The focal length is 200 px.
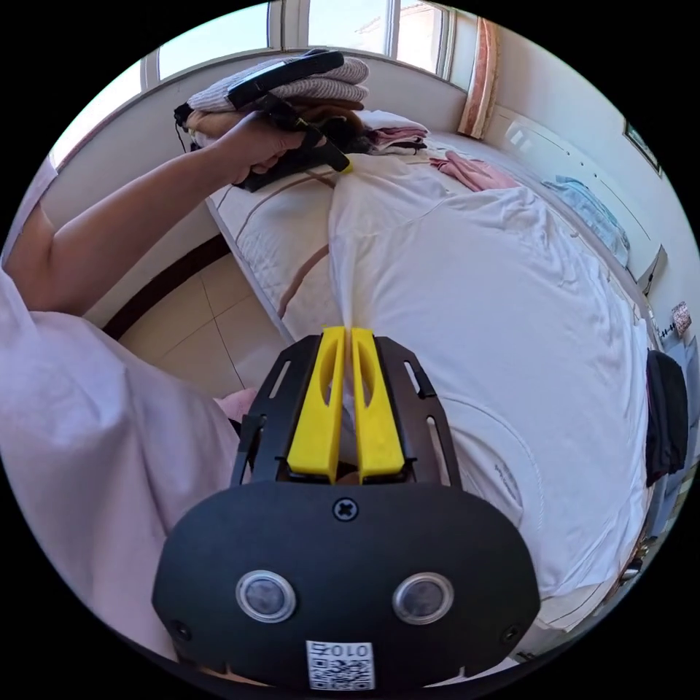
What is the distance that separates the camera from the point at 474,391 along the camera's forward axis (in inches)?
5.59

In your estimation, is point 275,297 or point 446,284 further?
point 275,297

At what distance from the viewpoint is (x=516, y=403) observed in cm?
13.5

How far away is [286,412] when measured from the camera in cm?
7.5

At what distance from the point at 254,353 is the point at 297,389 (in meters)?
0.817

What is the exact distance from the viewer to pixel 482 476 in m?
0.127

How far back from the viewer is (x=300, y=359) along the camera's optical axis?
9.7 centimetres

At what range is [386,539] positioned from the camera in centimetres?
3.9

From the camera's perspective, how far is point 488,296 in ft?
0.562

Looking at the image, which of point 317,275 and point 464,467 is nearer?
point 464,467

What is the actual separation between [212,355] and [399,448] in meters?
0.988

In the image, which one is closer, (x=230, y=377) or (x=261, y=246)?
(x=261, y=246)

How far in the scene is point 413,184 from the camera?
0.790 feet

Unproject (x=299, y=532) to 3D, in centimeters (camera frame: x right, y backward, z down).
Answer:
(-1.3, -4.0, 4.4)

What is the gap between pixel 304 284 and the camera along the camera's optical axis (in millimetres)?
216

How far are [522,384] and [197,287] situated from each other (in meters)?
1.418

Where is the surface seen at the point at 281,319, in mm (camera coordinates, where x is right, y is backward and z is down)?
(-86, -248, -47)

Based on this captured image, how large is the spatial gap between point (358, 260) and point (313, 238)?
2.85 inches

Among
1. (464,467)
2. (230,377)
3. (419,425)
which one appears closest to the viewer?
(419,425)

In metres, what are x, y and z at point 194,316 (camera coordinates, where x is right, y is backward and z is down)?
(-0.832, -0.899, -0.217)

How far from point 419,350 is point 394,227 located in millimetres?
155

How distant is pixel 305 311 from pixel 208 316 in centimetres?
96.3

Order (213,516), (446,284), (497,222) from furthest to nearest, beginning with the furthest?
(497,222) → (446,284) → (213,516)
